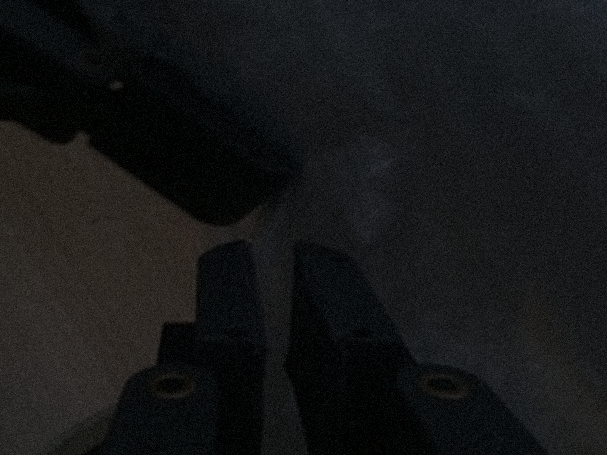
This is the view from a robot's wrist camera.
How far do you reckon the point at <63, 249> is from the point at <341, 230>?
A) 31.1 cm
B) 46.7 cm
A) 31.1 cm
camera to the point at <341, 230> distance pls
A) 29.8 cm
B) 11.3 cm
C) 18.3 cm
B) 11.3 cm
